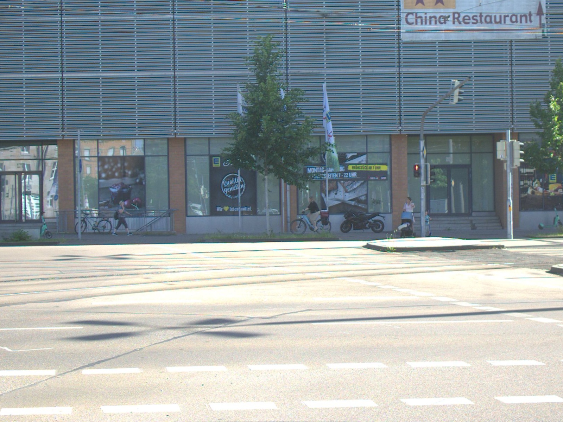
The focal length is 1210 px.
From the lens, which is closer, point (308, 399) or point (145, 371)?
point (308, 399)

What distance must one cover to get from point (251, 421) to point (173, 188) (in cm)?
5055

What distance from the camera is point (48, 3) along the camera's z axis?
5752cm

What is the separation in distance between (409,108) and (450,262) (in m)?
32.5

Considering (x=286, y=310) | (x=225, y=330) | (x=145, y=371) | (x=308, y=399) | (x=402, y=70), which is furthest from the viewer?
(x=402, y=70)

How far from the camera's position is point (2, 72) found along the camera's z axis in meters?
57.5

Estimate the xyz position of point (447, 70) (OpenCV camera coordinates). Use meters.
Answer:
(7.92, -6.66, 57.44)

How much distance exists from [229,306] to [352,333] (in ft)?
11.1

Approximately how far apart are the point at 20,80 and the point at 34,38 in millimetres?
2093

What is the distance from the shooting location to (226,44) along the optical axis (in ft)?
189

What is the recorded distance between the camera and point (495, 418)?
26.5 feet

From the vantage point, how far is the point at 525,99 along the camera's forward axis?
5745 cm

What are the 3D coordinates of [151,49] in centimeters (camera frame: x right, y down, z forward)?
(-621, -766, 5747)

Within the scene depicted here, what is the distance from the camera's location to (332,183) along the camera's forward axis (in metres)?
58.1

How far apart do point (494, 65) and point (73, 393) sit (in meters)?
50.4

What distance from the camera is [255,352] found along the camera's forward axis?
11042 mm

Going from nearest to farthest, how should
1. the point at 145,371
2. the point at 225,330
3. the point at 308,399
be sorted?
the point at 308,399
the point at 145,371
the point at 225,330

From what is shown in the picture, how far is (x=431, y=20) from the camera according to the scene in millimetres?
57355

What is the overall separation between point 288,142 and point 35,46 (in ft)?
49.0

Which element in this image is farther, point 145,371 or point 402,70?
point 402,70

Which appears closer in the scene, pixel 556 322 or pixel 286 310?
pixel 556 322

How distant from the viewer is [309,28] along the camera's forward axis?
57842 mm

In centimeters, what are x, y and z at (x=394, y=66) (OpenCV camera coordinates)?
(537, -685, 5746)
